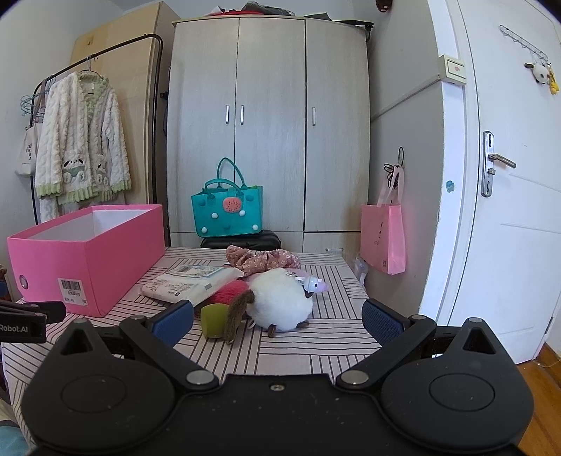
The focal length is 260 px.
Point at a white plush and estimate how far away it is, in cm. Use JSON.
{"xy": [281, 303], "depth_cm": 28.7}
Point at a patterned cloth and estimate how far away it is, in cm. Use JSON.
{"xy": [336, 341], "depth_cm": 28.7}
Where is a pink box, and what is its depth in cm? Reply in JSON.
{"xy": [86, 257], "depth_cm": 26.3}
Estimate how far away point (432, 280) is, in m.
0.761
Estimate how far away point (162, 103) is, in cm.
132.6
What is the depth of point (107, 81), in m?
0.948
